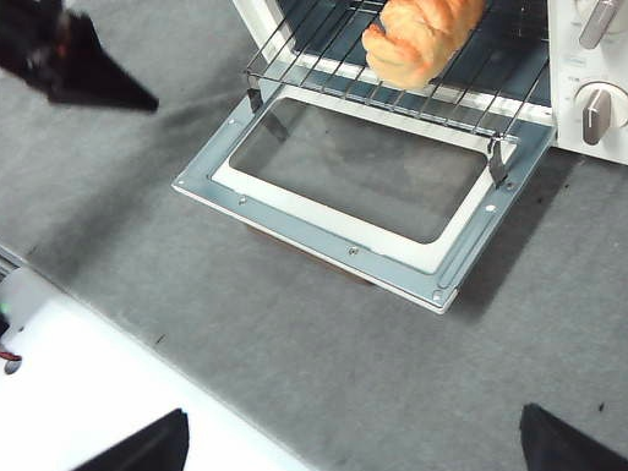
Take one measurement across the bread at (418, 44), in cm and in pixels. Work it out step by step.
Actual size ≈ 7.1 cm
Endpoints: (364, 44), (463, 44)
Size in the image = 463 - 364 = 99 px
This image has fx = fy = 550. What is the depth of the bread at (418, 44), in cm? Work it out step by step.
Depth = focal length · actual size / size in the image = 550 · 7.1 / 99 = 39.4 cm
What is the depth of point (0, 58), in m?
0.395
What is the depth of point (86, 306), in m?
0.527
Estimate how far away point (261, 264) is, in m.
0.485
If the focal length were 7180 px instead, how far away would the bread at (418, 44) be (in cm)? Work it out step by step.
Depth = focal length · actual size / size in the image = 7180 · 7.1 / 99 = 514.9 cm
